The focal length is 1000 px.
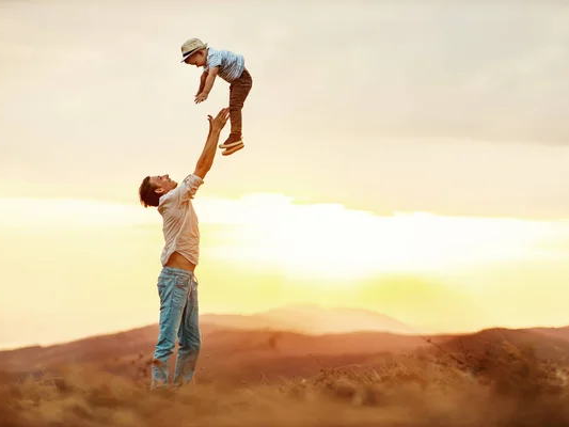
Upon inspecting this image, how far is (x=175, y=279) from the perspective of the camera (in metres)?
10.9

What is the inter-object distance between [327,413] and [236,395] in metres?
1.12

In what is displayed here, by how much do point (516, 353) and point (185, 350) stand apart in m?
3.65

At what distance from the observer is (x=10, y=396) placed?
35.4ft

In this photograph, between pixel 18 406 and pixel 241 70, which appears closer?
pixel 18 406

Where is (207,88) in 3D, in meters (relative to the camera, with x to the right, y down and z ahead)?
(-0.90, -1.46, 11.70)

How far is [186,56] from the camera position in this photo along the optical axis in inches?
466

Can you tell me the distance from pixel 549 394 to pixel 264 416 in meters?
2.97

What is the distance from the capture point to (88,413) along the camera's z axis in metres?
10.2

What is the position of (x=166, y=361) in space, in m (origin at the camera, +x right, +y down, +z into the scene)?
(-1.30, 1.62, 10.97)

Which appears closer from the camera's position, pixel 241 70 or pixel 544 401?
pixel 544 401

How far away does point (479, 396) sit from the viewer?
34.5 feet

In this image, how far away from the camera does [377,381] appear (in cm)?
1146

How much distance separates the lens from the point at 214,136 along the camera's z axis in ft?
37.0

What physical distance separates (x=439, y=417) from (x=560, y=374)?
1.88 metres

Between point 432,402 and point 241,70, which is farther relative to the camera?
point 241,70

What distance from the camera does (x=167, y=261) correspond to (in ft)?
36.1

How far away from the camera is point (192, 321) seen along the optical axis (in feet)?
36.7

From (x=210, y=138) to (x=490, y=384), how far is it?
408 centimetres

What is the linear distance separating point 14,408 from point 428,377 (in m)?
4.51

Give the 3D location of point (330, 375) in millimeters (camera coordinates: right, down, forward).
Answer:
(543, 1913, 11856)
